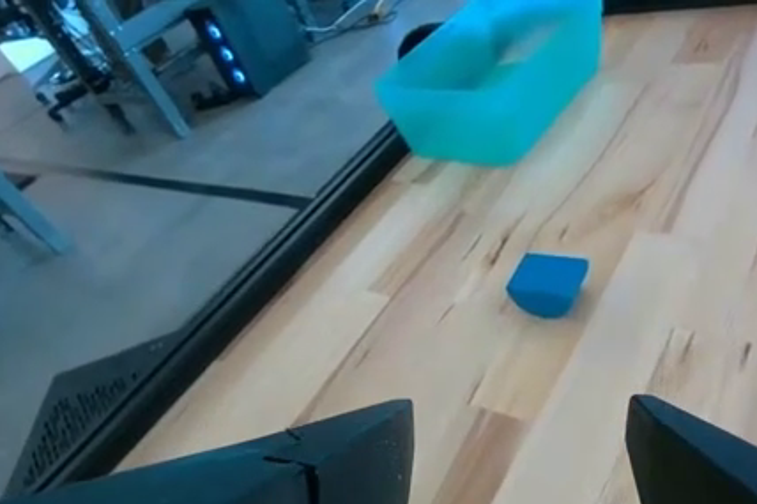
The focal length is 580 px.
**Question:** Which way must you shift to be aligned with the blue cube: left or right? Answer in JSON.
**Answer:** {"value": "right"}

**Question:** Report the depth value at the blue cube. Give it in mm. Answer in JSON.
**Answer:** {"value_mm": 318}

